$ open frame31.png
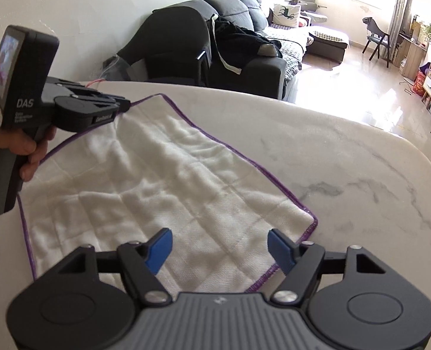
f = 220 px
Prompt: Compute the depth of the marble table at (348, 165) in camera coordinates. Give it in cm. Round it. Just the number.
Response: 24

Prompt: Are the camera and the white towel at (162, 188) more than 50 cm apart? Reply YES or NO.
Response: NO

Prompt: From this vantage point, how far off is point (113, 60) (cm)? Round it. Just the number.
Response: 79

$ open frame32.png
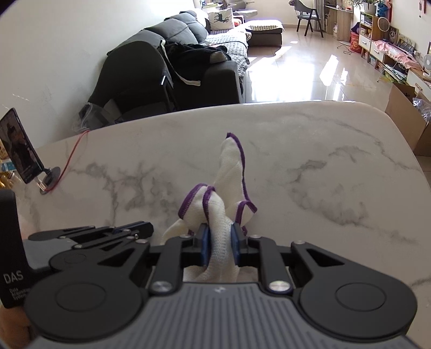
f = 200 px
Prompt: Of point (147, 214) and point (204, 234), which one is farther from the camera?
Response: point (147, 214)

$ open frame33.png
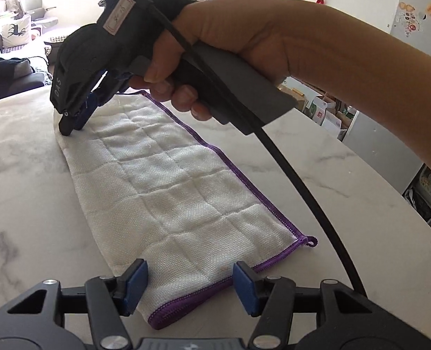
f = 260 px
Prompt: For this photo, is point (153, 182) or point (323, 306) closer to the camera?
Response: point (323, 306)

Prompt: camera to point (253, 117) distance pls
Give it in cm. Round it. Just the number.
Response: 16

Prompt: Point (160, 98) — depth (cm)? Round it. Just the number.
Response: 19

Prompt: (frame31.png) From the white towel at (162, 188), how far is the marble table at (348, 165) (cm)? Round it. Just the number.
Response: 22

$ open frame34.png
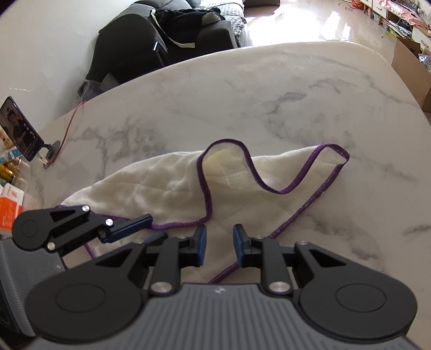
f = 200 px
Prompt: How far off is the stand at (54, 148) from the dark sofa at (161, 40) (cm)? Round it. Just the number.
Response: 70

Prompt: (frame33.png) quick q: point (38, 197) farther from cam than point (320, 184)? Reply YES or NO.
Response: NO

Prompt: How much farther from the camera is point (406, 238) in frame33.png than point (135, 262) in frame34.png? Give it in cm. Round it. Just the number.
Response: 18

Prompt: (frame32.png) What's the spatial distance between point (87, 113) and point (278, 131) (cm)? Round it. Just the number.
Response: 79

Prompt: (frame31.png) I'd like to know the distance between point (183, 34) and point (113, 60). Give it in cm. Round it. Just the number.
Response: 34

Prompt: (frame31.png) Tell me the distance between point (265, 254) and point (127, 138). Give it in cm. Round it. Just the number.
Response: 24

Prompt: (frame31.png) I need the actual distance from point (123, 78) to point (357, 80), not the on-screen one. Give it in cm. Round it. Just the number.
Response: 250

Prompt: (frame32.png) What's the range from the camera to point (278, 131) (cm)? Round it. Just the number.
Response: 31

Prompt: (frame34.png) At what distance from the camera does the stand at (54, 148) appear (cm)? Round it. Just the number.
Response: 38

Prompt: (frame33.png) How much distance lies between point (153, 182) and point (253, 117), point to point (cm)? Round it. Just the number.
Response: 10

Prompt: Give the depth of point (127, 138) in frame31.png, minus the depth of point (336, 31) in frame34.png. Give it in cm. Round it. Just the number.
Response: -115

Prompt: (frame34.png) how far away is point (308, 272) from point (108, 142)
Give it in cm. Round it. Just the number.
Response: 35

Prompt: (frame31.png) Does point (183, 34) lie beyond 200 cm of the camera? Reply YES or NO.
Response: NO

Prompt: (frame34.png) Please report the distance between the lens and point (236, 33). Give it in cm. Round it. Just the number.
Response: 105

